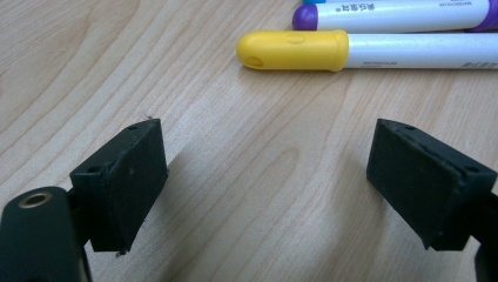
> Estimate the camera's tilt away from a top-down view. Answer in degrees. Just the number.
24
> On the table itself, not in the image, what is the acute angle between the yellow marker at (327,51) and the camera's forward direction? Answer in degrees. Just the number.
90
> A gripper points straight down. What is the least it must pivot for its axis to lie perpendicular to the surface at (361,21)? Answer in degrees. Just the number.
39
